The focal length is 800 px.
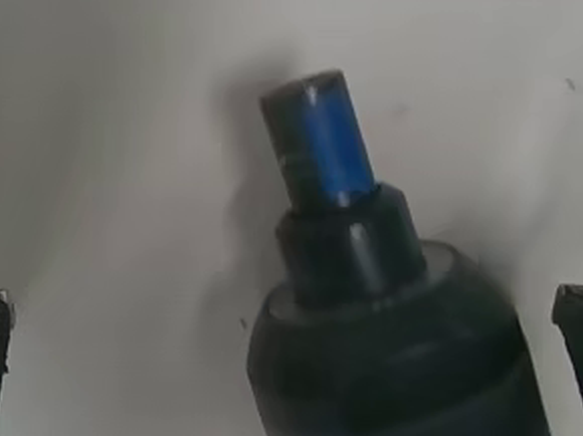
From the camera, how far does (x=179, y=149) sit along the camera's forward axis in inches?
4.22

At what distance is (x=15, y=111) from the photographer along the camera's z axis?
0.104 meters

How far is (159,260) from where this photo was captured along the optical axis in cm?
10.9

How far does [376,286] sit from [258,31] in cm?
3.8

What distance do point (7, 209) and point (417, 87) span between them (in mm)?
58

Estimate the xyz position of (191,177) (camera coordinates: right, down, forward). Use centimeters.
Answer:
(-1.4, -0.5, 10.8)

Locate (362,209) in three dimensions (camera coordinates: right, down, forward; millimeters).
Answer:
(8, -1, 90)

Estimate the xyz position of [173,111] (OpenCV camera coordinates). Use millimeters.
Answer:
(-16, -14, 106)

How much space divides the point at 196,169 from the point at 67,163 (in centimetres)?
1.7

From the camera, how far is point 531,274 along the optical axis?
0.381 ft

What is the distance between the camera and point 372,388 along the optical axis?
3.41 inches

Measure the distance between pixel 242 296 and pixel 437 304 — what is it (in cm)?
3.1

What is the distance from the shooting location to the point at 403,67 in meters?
0.109

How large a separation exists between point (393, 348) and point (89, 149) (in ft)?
0.158

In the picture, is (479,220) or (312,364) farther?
(479,220)

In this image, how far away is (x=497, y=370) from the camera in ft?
0.295

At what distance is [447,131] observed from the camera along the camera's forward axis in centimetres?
11.1

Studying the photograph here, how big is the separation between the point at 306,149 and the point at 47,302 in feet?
0.146

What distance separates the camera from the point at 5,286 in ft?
0.351
